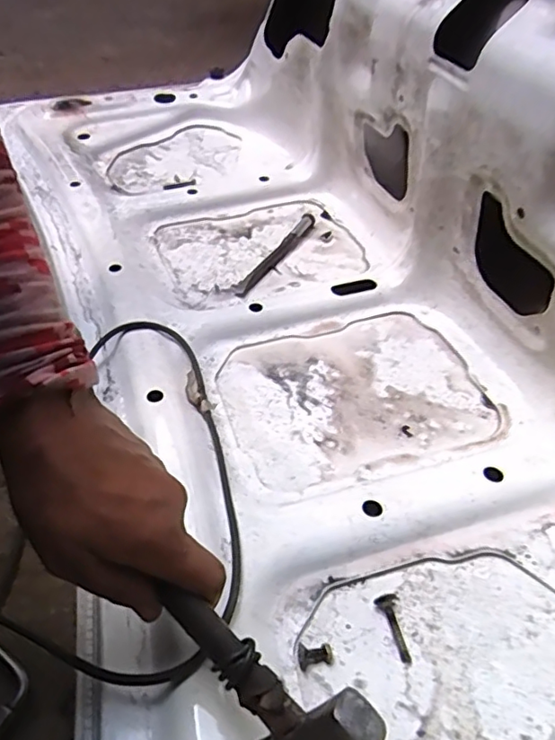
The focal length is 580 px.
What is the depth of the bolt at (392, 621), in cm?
37.4
